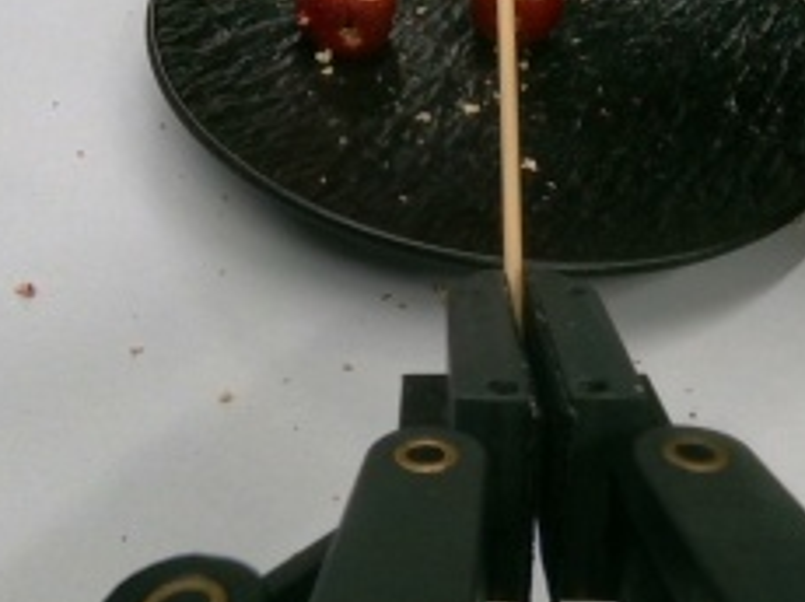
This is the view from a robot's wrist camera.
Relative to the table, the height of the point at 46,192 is 0 millimetres.
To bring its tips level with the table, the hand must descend 54 millimetres.
